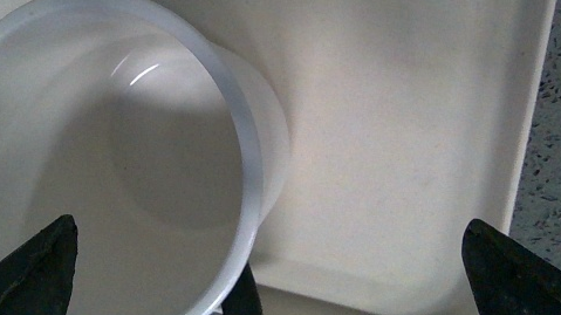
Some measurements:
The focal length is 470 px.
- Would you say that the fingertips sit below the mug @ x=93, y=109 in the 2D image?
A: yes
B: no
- A
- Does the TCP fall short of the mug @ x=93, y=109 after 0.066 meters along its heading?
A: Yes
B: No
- A
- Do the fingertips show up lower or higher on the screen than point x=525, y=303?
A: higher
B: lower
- A
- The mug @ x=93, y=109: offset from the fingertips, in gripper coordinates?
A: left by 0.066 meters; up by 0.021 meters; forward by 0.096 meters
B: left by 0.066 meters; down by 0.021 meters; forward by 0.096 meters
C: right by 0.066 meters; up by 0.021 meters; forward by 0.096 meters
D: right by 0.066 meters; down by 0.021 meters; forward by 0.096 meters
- B
